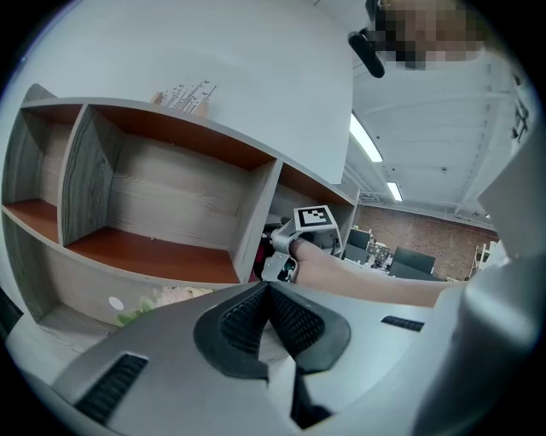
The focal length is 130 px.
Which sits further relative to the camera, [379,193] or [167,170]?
[379,193]

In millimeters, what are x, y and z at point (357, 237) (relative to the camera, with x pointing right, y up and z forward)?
(1597, -355, 2172)

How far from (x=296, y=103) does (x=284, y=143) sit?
15.4cm

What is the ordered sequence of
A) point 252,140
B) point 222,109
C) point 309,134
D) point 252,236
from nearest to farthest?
point 252,140 → point 252,236 → point 222,109 → point 309,134

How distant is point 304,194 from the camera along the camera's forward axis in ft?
1.24

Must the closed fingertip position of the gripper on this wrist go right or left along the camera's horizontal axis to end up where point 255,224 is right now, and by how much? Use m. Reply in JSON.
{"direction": "left", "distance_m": 0.034}

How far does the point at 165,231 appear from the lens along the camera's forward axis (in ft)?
0.75

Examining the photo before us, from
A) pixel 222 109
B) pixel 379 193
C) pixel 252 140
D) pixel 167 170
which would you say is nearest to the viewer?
pixel 252 140

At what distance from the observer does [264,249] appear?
0.800 feet

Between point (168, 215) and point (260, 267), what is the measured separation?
0.727 ft

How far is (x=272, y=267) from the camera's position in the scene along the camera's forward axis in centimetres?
18.4

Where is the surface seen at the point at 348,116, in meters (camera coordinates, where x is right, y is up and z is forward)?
(0.343, 0.465, 0.441)

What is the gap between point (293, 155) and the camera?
13.59 inches

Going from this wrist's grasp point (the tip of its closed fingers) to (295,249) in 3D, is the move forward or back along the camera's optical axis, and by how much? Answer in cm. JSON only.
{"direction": "forward", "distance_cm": 8.6}

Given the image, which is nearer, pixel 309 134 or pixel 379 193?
pixel 309 134

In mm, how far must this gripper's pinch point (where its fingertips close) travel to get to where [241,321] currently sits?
51

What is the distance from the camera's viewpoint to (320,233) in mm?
200

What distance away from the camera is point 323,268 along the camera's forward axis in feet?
0.57

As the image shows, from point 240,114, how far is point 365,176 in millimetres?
4058

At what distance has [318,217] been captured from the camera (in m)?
0.21

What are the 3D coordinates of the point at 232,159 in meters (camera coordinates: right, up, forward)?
(-0.081, 0.119, 0.240)

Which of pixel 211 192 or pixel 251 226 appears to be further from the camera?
pixel 211 192

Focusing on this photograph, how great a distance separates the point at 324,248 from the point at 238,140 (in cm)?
21.7

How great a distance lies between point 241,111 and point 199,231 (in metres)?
0.30

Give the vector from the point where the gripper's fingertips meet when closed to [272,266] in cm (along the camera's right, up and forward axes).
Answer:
(-0.8, -1.9, 7.5)

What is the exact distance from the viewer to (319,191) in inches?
11.41

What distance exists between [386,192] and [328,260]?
5.13 meters
